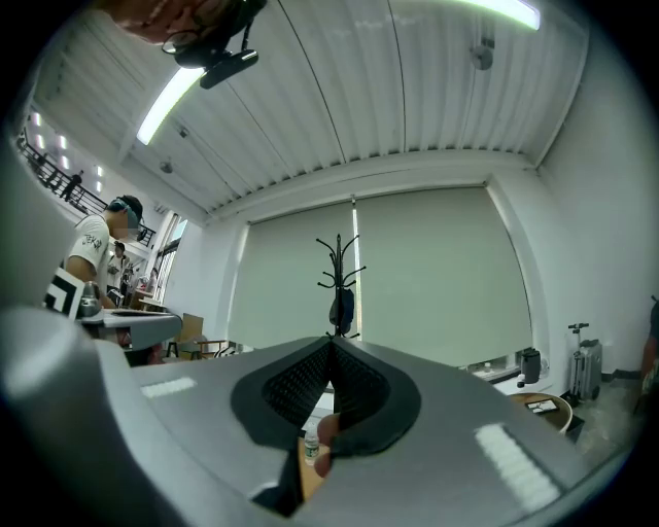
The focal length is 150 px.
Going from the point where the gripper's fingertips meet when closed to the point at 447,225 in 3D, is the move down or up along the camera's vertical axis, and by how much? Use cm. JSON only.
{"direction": "up", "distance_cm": 40.6}

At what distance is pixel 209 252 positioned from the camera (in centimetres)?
220.1

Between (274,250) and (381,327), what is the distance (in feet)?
5.099

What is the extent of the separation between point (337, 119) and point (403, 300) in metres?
1.811

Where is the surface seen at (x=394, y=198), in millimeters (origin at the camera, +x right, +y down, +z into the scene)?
(732, -724, 1645)

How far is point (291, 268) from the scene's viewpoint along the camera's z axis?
1769mm

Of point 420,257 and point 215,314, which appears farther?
point 215,314

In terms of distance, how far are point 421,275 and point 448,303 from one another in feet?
1.111

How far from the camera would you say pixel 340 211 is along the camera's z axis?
1.830m

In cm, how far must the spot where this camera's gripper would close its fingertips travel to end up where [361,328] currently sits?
133.9

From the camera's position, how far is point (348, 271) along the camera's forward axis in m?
1.534

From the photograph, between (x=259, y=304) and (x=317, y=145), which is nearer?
(x=317, y=145)

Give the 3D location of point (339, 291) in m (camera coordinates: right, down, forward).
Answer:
(0.050, 0.193, 0.952)

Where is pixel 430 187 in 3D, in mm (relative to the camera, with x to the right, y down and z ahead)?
(1151, -845, 1518)

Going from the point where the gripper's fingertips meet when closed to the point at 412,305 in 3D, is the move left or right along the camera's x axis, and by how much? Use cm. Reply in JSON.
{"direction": "right", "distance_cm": 70.6}

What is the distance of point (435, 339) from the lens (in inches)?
41.79

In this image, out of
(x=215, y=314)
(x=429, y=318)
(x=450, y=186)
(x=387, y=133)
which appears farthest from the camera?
(x=215, y=314)

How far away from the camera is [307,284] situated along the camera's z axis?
1.630 m

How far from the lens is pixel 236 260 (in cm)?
208.0

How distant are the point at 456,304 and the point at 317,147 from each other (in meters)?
2.088

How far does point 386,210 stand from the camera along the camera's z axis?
5.328 ft

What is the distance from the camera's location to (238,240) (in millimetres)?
2156

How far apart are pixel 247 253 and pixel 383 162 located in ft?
7.110

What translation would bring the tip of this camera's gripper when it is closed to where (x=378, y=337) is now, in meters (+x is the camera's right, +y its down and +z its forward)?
(0.412, 0.604, 1.120)

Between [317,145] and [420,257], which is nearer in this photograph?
[420,257]

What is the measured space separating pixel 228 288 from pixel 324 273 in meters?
1.591

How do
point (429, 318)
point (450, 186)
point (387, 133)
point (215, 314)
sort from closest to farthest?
point (429, 318) → point (387, 133) → point (450, 186) → point (215, 314)
